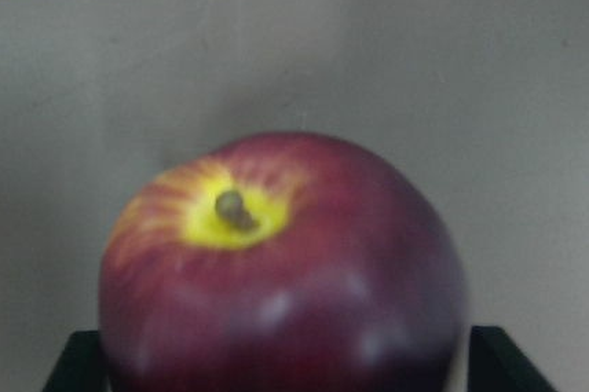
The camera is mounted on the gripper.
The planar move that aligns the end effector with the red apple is 1 millimeter left and 17 millimeters up.
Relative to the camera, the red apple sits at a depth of 154 millimeters.
